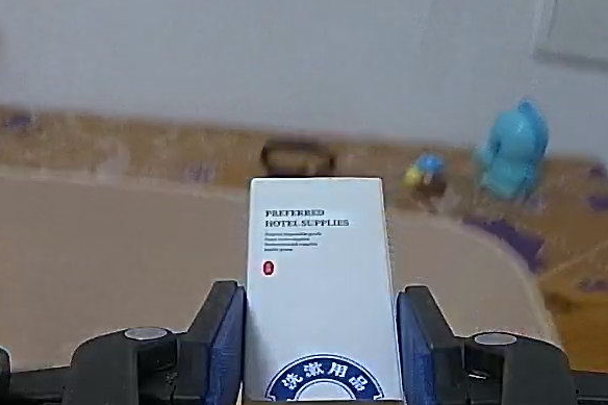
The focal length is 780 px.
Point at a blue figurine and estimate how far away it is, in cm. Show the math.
Location: (515, 148)
Opposite edges: (493, 194), (536, 108)
Size in the image = √((536 − 493)² + (194 − 108)²) = 96 px
True size ≈ 7.7 cm
Distance = focal length × true size ÷ size in the image = 780 × 7.7 ÷ 96 = 62.6 cm
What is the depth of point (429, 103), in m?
0.667
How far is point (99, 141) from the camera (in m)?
0.630
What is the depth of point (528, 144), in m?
0.579
